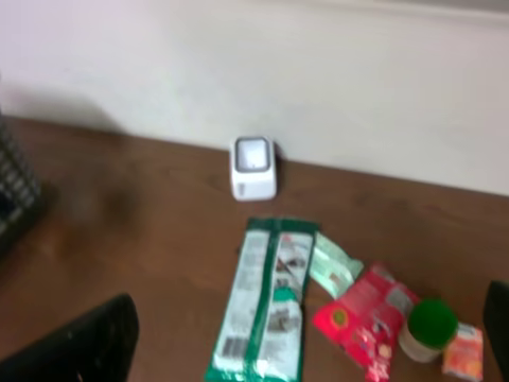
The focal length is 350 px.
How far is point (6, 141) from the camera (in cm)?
57.5
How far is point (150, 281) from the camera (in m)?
0.602
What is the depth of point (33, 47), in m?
0.740
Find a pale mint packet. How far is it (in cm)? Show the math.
Position in the image: (334, 266)
Opposite edges: (313, 254), (352, 283)
Span in pixels = √((352 − 313)² + (283 − 254)²) = 49 px
Physical span ≈ 8.5 cm
Distance = focal length × physical span ÷ span in pixels = 350 × 8.5 ÷ 49 = 60.7 cm
